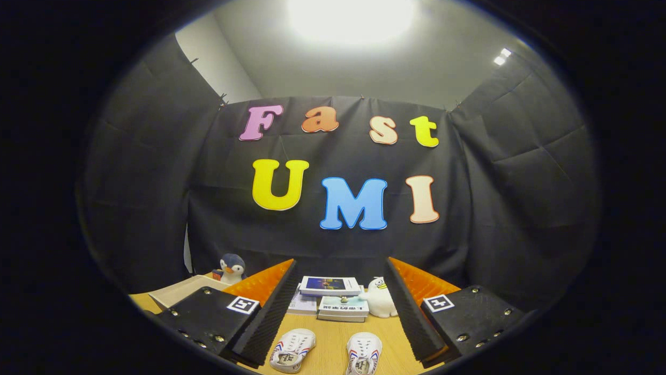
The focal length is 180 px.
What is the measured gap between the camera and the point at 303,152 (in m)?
1.06

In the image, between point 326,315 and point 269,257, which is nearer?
point 326,315

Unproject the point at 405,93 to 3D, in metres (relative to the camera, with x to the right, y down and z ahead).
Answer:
(1.025, -1.568, 2.043)

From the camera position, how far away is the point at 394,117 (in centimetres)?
112.7

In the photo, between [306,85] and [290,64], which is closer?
[290,64]

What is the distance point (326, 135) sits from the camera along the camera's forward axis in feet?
3.58

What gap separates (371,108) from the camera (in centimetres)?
116.1

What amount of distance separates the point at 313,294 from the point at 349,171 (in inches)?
29.73

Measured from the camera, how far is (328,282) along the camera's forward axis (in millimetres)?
645

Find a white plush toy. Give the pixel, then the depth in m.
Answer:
[380, 297], 0.475 m

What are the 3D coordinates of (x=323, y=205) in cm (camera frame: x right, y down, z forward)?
(-5.4, 11.2, 97.2)

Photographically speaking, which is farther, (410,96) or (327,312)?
(410,96)

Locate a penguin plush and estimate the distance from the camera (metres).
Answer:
[231,268], 0.518 metres

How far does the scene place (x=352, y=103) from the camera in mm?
1173

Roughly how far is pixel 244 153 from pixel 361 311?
1193 millimetres

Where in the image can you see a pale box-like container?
(178, 291)

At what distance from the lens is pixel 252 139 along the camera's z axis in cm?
109.9

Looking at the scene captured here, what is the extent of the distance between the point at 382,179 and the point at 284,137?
707 millimetres

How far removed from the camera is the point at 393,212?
93.5 centimetres

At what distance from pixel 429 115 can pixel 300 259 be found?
1.46 metres
